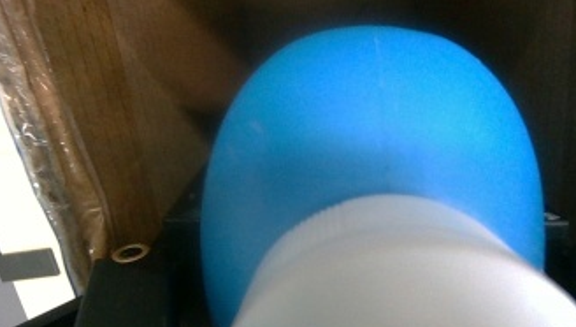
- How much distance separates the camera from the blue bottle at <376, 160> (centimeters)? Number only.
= 7.3
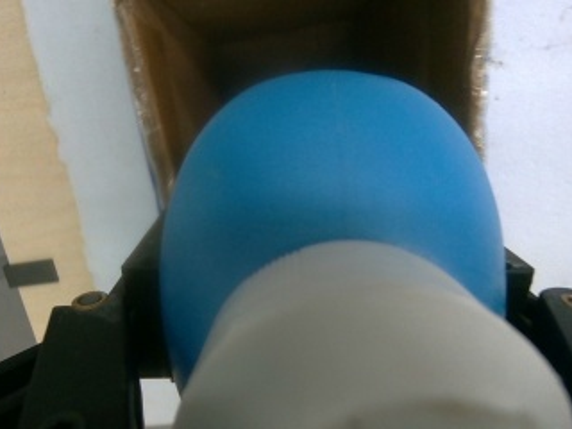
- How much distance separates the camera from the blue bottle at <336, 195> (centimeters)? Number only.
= 7.8
